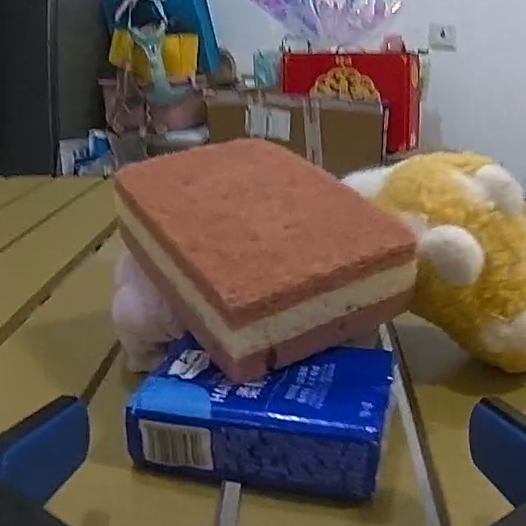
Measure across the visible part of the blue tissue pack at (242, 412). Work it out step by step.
Real size: about 7.4 cm
Opposite edges: (127, 401), (386, 427)
Size in the image = sqrt((386 - 127)^2 + (427 - 401)^2) = 260 px
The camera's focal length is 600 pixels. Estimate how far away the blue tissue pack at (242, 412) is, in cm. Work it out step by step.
Depth = focal length * real size / size in the image = 600 * 7.4 / 260 = 17.1 cm
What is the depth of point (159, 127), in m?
2.068
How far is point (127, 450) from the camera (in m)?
0.185
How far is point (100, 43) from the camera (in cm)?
210.7
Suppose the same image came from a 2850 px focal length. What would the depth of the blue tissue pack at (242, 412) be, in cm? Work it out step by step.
Depth = focal length * real size / size in the image = 2850 * 7.4 / 260 = 81.1 cm
